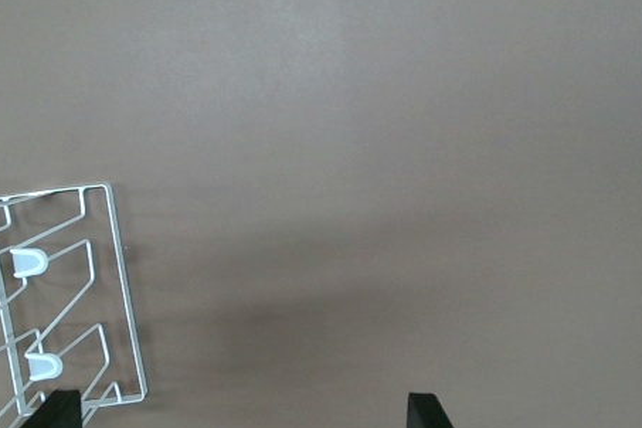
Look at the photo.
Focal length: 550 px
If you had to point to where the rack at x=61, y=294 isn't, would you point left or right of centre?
Right.
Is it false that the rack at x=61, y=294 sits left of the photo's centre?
No.
